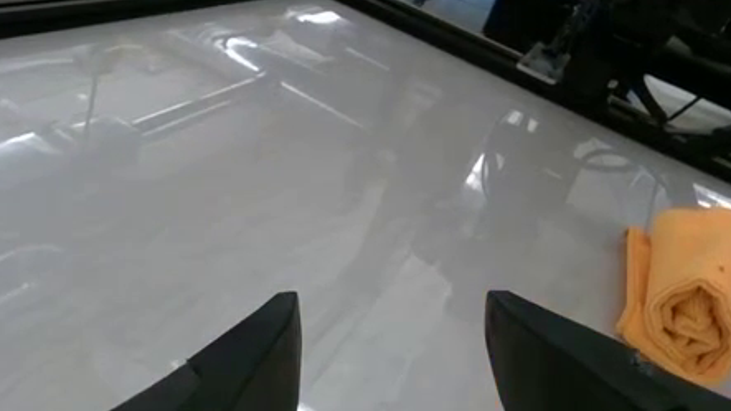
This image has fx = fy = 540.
Of point (235, 345) and point (315, 76), which is a longer way from the camera?
point (315, 76)
Of point (190, 20) and point (353, 294), which is a longer way from the camera?
point (190, 20)
Of point (185, 345) and point (75, 25), which is a longer way from the camera?
point (75, 25)
